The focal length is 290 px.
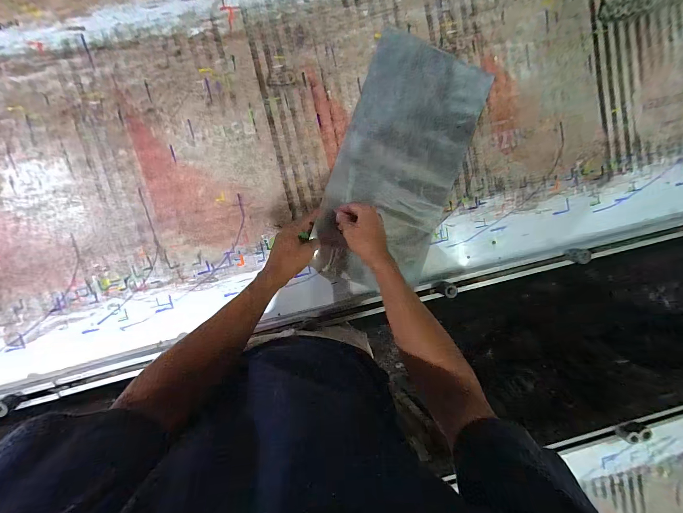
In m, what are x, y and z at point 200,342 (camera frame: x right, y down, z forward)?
(-0.181, 0.111, 0.371)

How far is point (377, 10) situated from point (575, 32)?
1.341ft

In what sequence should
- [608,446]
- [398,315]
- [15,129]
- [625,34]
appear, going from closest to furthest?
[398,315]
[15,129]
[625,34]
[608,446]

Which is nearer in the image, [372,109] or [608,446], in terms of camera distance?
[372,109]

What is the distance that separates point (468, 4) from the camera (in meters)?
0.57

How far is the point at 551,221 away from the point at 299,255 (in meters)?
0.55

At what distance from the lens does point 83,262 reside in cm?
56.0

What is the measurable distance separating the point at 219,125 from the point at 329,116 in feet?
0.70

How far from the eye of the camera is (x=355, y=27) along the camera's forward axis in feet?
1.83

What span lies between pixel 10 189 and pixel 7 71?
0.675ft

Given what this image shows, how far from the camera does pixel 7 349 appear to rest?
56.1 cm

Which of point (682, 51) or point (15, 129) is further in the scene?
point (682, 51)

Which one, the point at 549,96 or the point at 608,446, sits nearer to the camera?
the point at 549,96

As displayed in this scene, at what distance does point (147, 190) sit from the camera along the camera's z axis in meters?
0.56

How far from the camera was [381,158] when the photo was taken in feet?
1.96

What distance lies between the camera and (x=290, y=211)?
591 mm

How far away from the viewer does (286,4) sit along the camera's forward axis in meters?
0.54

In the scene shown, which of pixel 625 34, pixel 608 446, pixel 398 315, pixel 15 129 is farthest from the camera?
pixel 608 446

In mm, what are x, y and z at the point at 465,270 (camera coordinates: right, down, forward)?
(268, 32, 623)

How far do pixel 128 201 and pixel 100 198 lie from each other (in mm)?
52

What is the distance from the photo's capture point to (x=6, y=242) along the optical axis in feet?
1.77

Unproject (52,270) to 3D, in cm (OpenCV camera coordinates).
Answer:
(-55.4, 2.7, 55.3)

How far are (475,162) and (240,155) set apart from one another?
0.48m
